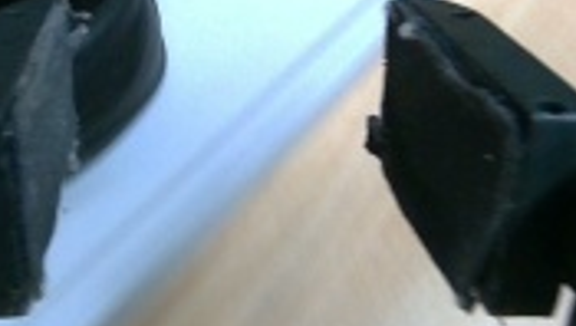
Q: From the camera, how far is pixel 90,222 in cm? No need to be exact. Leave out the unit.
A: 14
Q: depth from camera for pixel 373,215
[cm] No need to be exact. Leave out the unit.
A: 17
Q: camera to pixel 524,182 distance pls
[cm] No need to be exact. Leave out the unit.
A: 8
